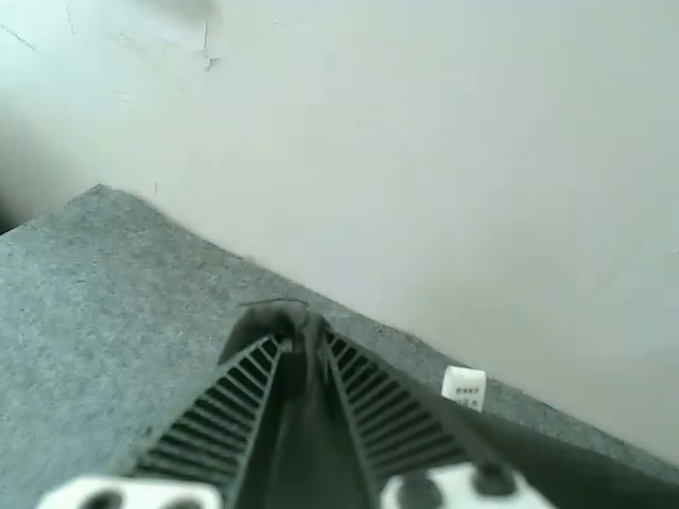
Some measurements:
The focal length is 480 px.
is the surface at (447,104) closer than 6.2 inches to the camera no
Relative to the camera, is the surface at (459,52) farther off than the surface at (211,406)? yes
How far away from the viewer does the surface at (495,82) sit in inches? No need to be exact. The depth is 12 inches.
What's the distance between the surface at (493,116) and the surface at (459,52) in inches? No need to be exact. About 2 inches apart.
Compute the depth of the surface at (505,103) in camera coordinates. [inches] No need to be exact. About 13 inches.
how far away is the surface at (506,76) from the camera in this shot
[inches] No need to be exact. About 12 inches from the camera.
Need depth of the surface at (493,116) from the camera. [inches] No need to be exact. Roughly 13 inches from the viewpoint.
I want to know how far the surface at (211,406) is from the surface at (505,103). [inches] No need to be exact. Roughly 12 inches in a straight line.
